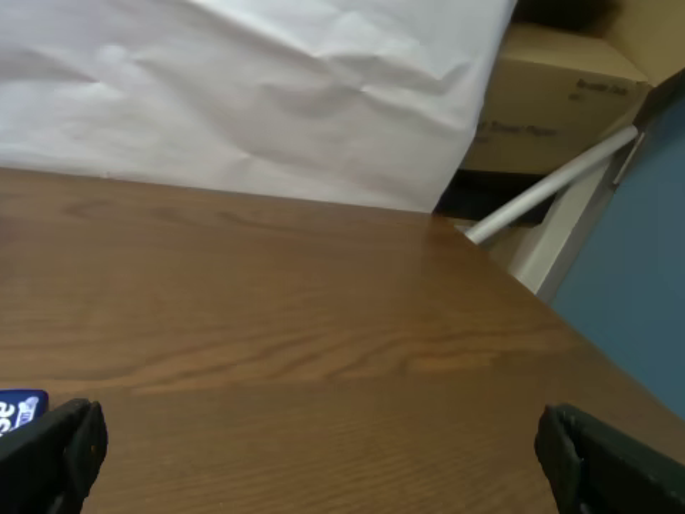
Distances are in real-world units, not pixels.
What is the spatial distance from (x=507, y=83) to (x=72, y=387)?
0.681 m

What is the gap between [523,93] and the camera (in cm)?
72.0

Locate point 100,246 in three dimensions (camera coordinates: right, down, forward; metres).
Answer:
(-0.231, -0.010, 0.436)

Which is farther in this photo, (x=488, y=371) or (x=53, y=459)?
(x=488, y=371)

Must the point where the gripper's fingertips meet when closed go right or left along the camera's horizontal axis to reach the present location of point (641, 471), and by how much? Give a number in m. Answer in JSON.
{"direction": "right", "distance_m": 0.049}

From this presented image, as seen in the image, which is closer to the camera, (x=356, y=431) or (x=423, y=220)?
(x=356, y=431)

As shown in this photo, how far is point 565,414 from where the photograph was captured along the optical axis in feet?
0.305

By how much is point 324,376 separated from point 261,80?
0.368 m

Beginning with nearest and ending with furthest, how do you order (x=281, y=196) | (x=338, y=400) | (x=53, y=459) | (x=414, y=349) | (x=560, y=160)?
1. (x=53, y=459)
2. (x=338, y=400)
3. (x=414, y=349)
4. (x=281, y=196)
5. (x=560, y=160)

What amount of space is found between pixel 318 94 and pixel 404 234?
22.5 centimetres

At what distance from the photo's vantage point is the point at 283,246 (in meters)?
0.541

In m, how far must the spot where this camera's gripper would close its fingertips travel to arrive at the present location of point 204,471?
0.211

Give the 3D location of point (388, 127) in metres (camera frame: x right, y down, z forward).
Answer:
(0.064, -0.180, 0.655)

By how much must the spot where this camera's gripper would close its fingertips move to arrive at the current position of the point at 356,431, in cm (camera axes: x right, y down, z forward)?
(1.3, 9.3, 23.3)

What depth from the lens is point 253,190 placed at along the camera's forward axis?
0.638m

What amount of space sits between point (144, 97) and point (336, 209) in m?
0.289

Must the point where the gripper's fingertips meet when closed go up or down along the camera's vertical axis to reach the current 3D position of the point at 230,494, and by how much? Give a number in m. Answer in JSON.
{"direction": "down", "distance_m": 0.105}

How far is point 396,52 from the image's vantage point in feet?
1.960

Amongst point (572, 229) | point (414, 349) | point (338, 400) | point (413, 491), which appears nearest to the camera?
point (413, 491)

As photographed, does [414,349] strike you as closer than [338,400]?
No

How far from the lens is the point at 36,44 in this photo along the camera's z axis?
45.7 centimetres

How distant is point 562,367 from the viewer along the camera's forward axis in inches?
19.24

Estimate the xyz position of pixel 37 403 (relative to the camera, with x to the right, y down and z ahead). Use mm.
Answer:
(-170, 82, 252)

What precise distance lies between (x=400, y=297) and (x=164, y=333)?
25.7cm

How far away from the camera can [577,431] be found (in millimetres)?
88

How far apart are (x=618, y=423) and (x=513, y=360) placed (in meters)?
0.103

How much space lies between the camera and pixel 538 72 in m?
0.701
